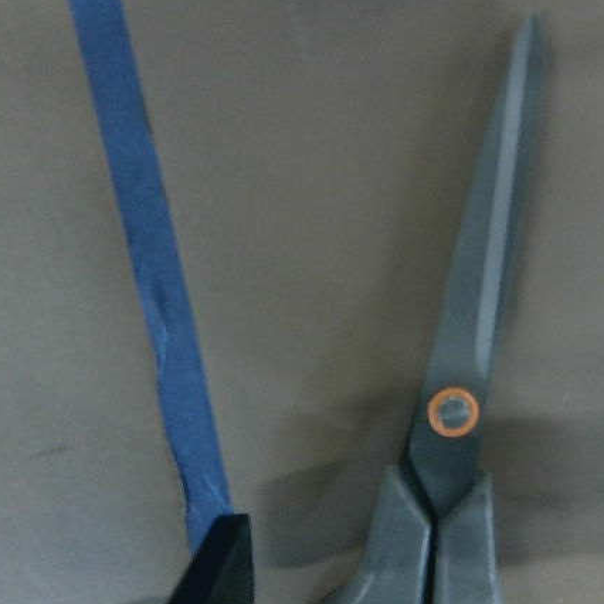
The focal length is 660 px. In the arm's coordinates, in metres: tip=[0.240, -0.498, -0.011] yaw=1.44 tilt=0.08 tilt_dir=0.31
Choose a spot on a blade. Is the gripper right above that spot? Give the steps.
Blade: at (441, 461)
Going straight down, the gripper lands at: (447, 528)
Error right in the picture ≈ -0.002 m
Error up in the picture ≈ 0.024 m
Picture right, in the arm's axes = (cos(yaw), sin(yaw)) = (cos(1.44), sin(1.44)) = (0.130, 0.991)
Picture up, in the arm's axes = (-sin(yaw), cos(yaw)) = (-0.991, 0.130)
Move = error right * picture right + error up * picture up = -0.002 * (0.130, 0.991) + 0.024 * (-0.991, 0.130) = (-0.024, 0.001) m
Target = tip + move = (0.240, -0.498) + (-0.024, 0.001) = (0.216, -0.497) m
Distance to move = sqrt((-0.024)^2 + 0.001^2) = 0.024 m
Lined up (within 0.02 m)? 0.024 >= 0.02, so no
